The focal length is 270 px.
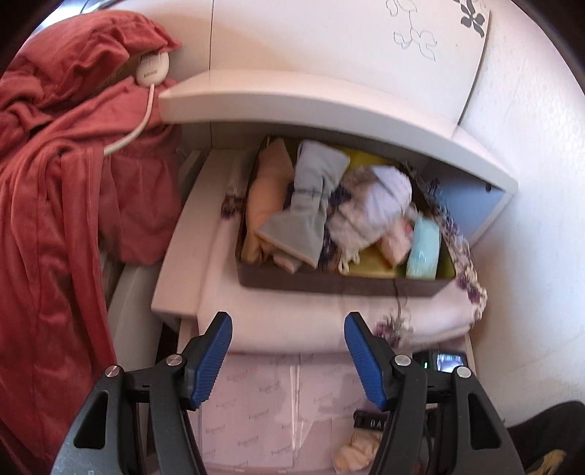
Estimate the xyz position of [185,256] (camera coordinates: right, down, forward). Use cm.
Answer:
(-13.3, 1.1, 32.6)

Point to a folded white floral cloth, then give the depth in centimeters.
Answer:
(293,318), 28.5 centimeters

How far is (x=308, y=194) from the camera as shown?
0.797ft

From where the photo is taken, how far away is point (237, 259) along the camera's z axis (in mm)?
269

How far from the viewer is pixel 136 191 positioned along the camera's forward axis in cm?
25.8

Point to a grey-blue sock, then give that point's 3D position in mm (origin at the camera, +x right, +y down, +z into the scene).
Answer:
(311, 205), at (24, -40, 239)

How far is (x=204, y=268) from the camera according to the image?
0.32m

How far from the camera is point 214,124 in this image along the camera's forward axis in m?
0.48

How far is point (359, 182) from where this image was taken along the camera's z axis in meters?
0.32

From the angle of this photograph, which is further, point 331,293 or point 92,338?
point 331,293

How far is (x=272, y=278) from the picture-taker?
0.28 metres

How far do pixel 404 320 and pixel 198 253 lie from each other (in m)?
0.29

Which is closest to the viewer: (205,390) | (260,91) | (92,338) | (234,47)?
(205,390)

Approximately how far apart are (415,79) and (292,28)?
25.3cm

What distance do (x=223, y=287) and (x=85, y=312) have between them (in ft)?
0.53

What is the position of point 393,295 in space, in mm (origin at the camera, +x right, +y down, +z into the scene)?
(143, 62, 316)

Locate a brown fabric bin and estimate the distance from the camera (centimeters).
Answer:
[340, 283], 28.8 centimeters

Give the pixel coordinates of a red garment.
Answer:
(62, 175)

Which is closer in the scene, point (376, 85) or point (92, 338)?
point (92, 338)

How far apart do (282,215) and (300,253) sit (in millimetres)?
39

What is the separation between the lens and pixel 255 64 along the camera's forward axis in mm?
383
